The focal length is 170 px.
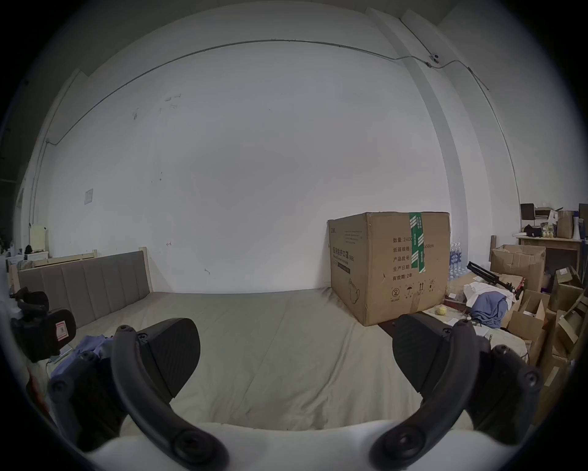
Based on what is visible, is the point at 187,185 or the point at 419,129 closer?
the point at 187,185

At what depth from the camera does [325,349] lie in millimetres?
543

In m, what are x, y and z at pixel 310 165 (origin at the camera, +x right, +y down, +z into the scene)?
(0.123, -0.535, 1.255)

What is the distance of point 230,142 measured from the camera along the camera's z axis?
47.36 inches

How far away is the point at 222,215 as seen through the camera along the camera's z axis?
1213 millimetres

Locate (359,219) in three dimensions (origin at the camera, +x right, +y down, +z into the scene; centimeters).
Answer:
(28.7, -7.3, 72.8)

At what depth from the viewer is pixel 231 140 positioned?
120.3cm

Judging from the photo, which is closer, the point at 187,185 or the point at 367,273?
the point at 367,273

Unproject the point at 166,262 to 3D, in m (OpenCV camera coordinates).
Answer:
(-1.042, 0.217, 1.175)

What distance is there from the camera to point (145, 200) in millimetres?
1143

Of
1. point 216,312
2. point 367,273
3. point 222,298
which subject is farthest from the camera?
point 222,298

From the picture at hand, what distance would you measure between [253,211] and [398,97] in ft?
6.428

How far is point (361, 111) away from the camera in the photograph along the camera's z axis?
126.4 centimetres

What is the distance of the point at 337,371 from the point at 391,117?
197.0cm

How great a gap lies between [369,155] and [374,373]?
1470mm

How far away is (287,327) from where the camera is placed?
0.725 m

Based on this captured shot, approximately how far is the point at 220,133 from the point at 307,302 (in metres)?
1.430

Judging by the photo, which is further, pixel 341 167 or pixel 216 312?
pixel 341 167

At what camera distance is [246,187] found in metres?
1.223

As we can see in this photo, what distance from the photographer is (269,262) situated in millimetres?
1246

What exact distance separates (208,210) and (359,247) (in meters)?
1.075

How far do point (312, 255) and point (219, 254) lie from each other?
692 millimetres

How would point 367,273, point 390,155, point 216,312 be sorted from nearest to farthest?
point 367,273, point 216,312, point 390,155
